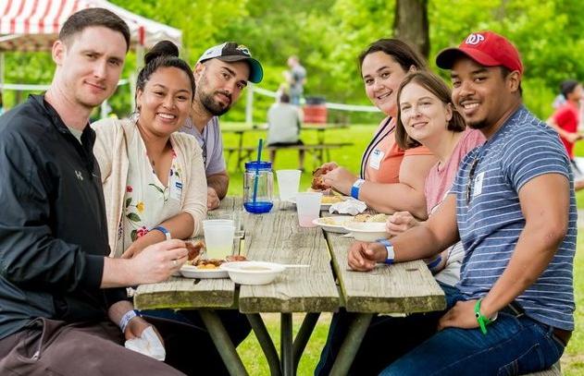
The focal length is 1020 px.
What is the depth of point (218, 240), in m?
3.693
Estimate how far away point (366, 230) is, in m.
4.062
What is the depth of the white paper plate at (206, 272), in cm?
334.4
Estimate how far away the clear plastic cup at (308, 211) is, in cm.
458.2
